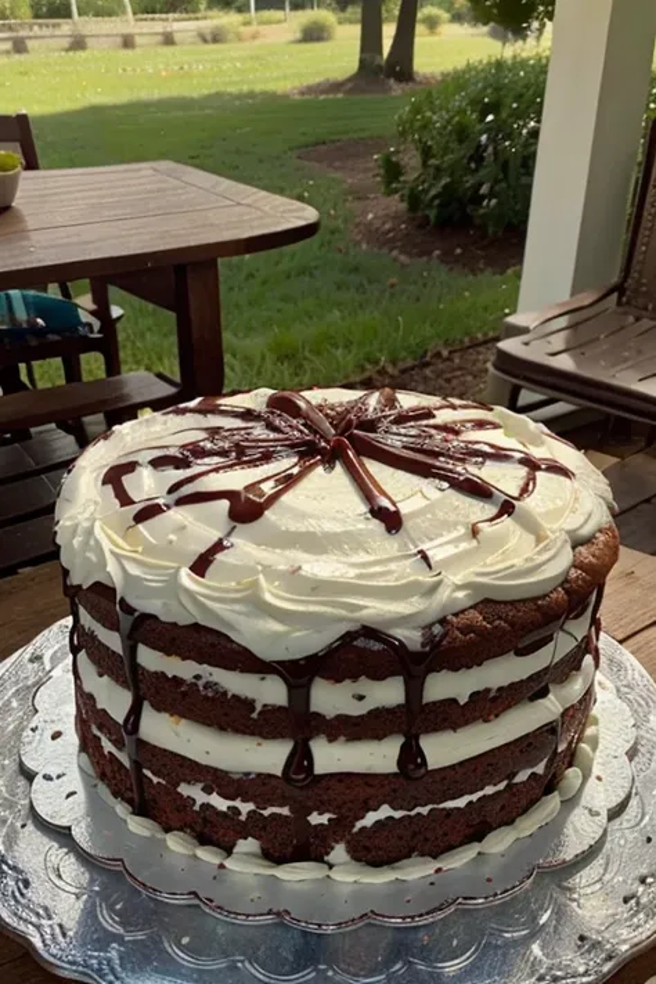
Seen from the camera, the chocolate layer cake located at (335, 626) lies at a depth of 60.3 cm.
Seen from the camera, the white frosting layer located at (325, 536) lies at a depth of 63.9 cm.
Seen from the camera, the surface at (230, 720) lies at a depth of 62.9 cm.
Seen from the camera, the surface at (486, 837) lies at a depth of 65.6 cm.
